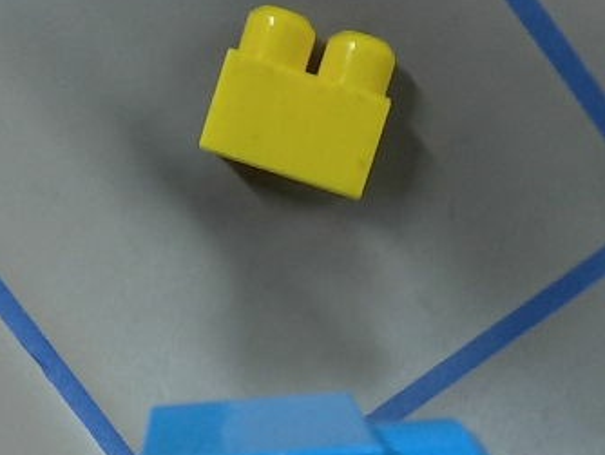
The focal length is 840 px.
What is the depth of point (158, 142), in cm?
34.1
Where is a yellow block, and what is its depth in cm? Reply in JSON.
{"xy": [292, 122], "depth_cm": 30.5}
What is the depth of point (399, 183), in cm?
33.9
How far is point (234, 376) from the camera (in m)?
0.350
